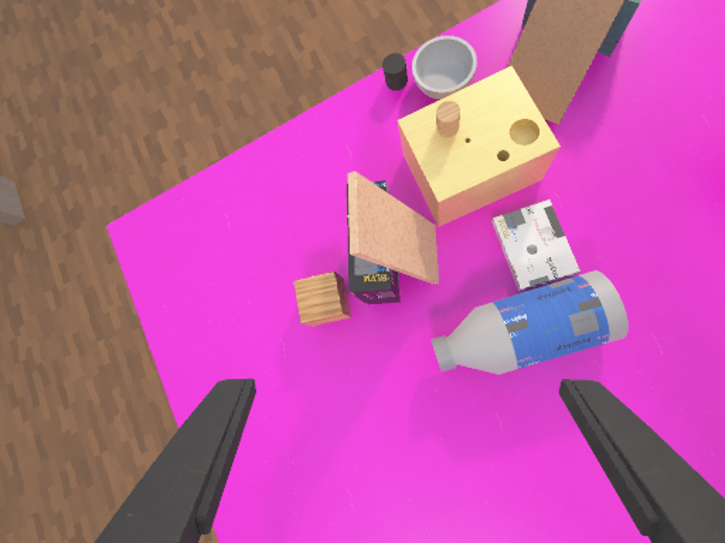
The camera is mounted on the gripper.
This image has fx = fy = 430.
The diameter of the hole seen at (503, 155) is 1.0 centimeters.
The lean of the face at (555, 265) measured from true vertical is 90 deg.
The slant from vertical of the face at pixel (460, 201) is 0 deg.
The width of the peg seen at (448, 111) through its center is 2.0 centimeters.
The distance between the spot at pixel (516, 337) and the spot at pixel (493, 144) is 16.5 centimeters.
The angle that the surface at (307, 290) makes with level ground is 0 deg.
